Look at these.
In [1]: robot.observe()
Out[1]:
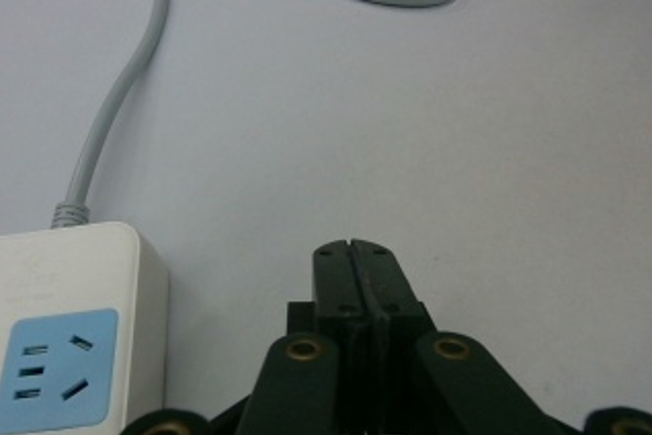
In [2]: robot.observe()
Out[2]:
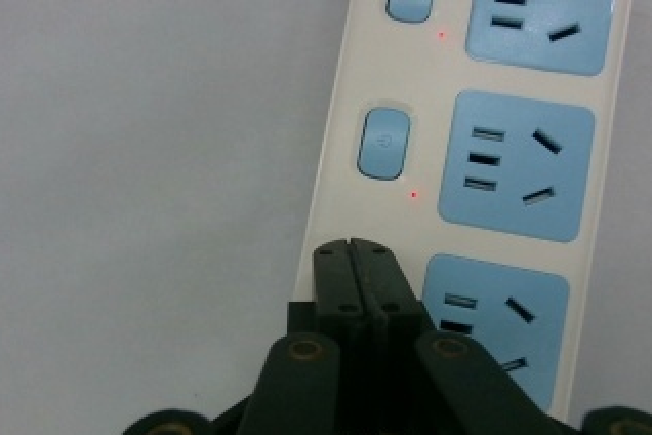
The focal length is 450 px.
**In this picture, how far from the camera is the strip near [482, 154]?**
11.1 centimeters

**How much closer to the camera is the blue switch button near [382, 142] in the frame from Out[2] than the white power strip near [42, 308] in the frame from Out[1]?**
2.9 centimeters

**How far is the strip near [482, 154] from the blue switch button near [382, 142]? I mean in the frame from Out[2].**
2.5 centimeters

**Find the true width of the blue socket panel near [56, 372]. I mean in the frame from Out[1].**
3.4 centimeters

